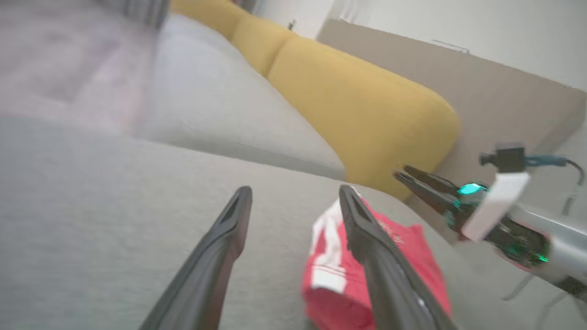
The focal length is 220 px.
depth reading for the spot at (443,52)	92.6 cm.
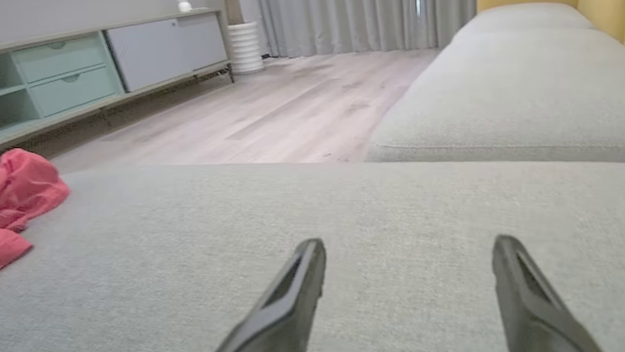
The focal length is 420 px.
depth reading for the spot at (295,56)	412.2 cm.
